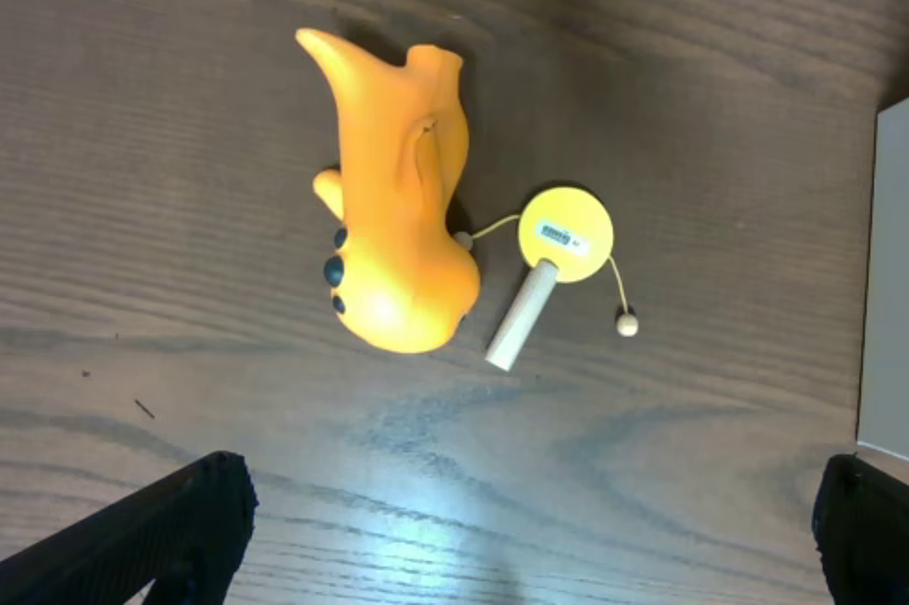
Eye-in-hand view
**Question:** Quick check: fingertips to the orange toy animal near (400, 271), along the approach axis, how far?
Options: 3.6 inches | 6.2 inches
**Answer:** 6.2 inches

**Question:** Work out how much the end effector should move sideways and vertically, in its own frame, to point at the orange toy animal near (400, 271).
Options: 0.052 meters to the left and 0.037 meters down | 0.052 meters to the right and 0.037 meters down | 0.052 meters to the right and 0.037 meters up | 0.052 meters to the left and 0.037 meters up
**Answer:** 0.052 meters to the left and 0.037 meters down

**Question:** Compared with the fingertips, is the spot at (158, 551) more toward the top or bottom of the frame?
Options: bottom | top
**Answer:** bottom

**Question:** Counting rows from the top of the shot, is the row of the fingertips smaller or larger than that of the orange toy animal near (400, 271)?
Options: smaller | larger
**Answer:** larger

